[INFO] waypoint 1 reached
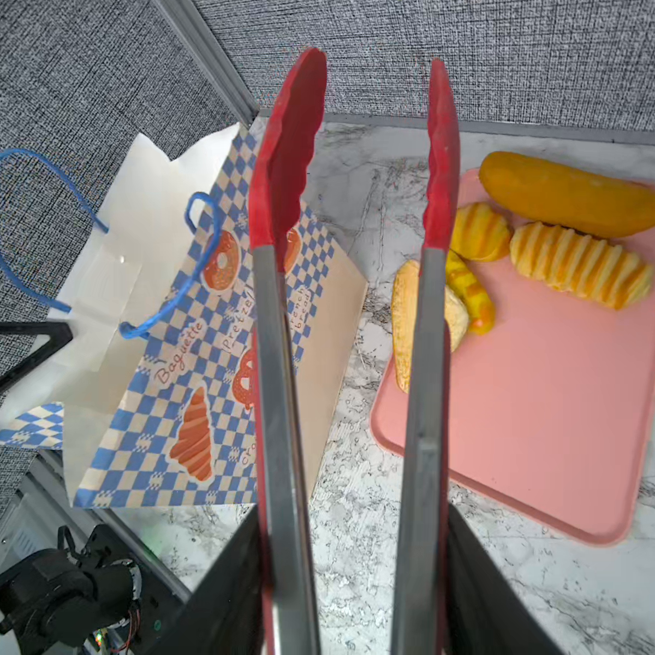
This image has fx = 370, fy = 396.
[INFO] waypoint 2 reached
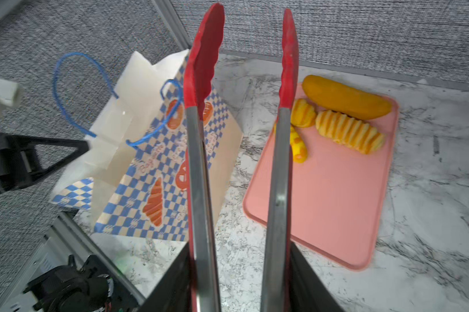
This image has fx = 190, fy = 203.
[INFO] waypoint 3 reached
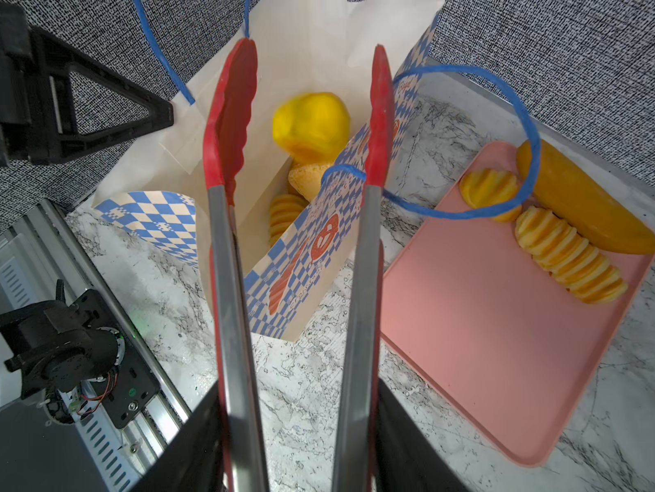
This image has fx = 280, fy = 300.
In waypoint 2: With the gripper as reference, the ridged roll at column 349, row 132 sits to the right.
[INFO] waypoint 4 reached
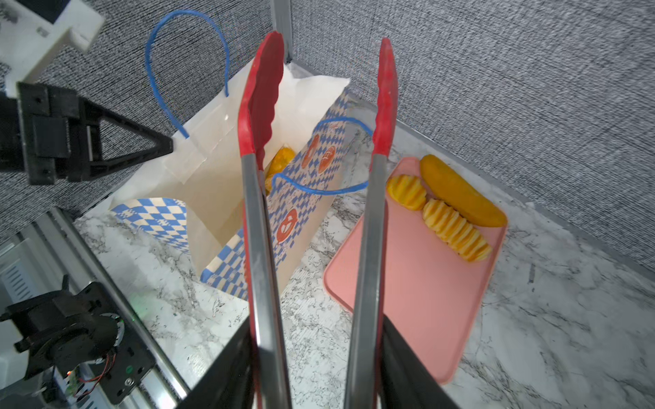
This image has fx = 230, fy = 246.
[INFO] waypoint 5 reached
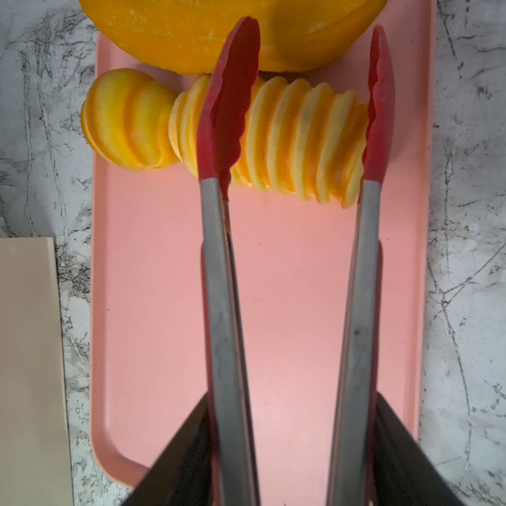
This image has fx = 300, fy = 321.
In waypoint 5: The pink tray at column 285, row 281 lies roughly 0.119 metres from the fingertips.
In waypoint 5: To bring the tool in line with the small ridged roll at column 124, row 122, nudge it left.
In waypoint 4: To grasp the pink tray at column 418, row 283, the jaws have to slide right.
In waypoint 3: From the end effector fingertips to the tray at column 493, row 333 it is 0.403 metres.
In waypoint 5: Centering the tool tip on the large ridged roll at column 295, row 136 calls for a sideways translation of 0.003 metres right.
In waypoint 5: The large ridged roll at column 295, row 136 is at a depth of 0.163 metres.
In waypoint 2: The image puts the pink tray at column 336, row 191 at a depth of 0.418 metres.
